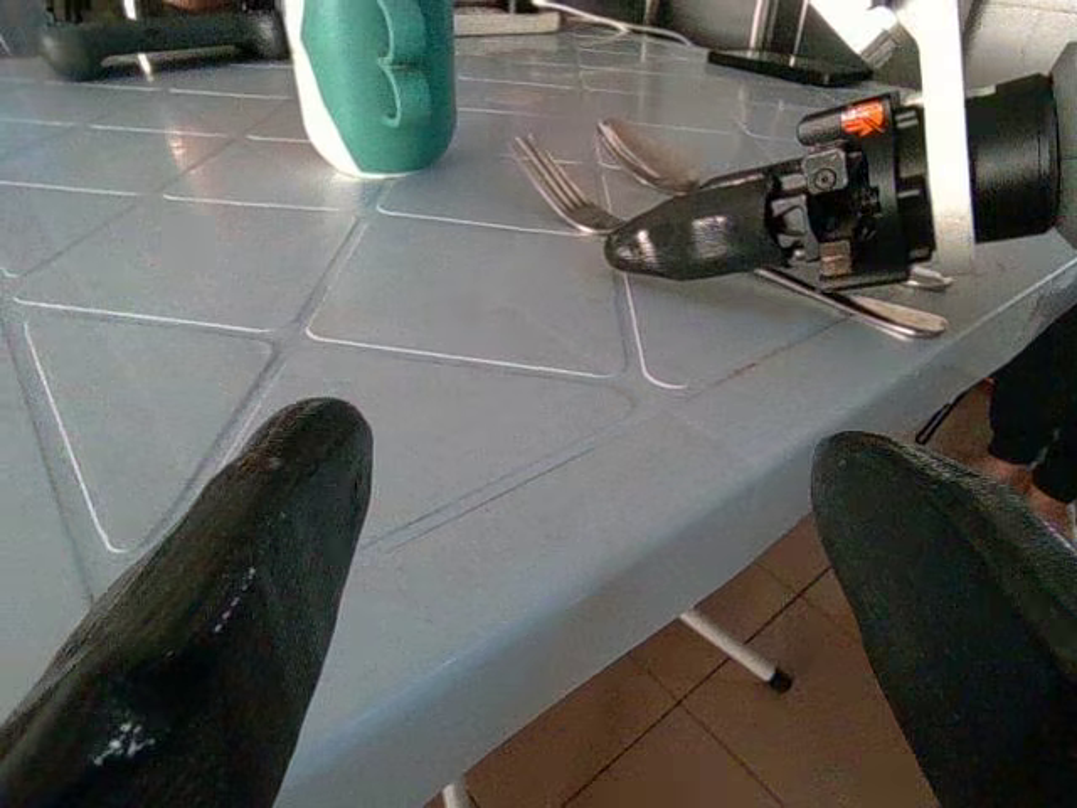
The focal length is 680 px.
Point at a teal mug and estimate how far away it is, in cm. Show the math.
Position in the image: (372, 59)
Opposite edges: (299, 89), (453, 84)
Span in the image = √((453 - 299)² + (89 - 84)²) = 154 px
True span ≈ 7.3 cm
Depth = focal length · true span / span in the image = 680 · 7.3 / 154 = 32.2 cm
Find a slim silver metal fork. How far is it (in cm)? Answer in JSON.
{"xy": [902, 320], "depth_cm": 23.7}
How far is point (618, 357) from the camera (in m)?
0.214
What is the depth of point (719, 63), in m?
0.654
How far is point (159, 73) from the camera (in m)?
0.556
